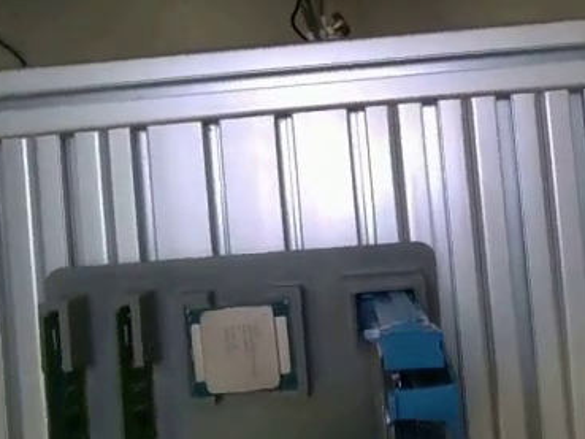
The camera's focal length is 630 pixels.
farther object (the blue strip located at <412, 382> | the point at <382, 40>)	the point at <382, 40>
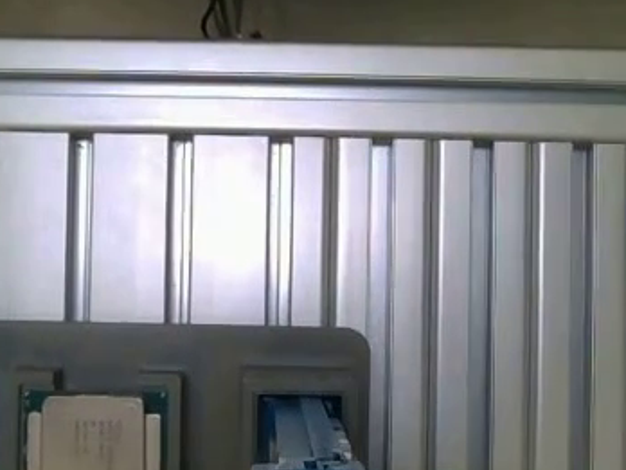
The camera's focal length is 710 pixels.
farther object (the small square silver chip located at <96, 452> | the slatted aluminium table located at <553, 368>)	the slatted aluminium table
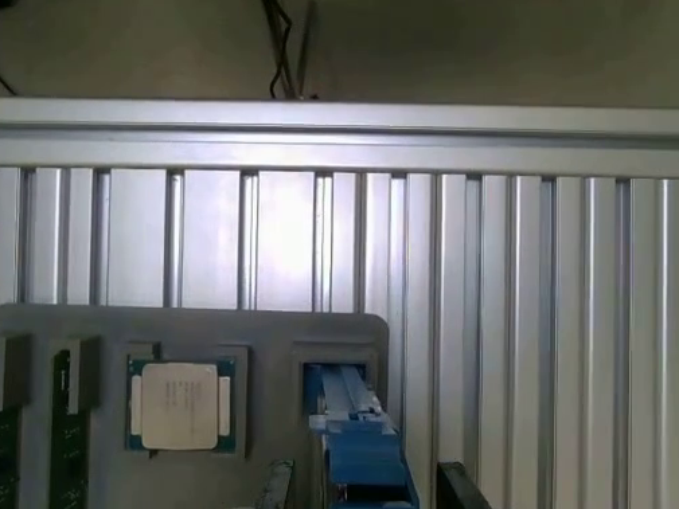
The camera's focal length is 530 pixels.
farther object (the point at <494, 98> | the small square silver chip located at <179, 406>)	the point at <494, 98>
